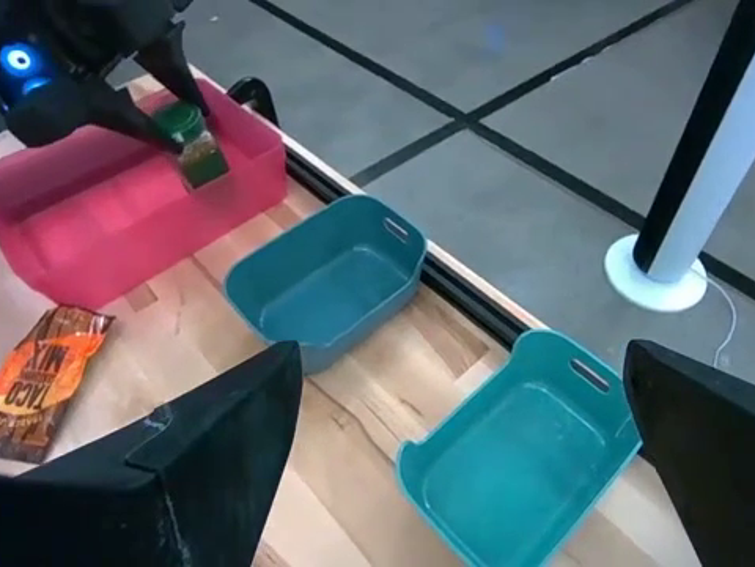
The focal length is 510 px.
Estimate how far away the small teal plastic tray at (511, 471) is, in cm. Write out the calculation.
True size ~ 15.8 cm
Edges: (440, 533), (614, 373)
Apparent size = sqrt((614 - 440)**2 + (533 - 373)**2) = 236 px
Depth = focal length * true size / apparent size = 510 * 15.8 / 236 = 34.1 cm
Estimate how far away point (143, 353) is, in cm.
43.1
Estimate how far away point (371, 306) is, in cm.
45.2
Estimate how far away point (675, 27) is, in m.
2.605
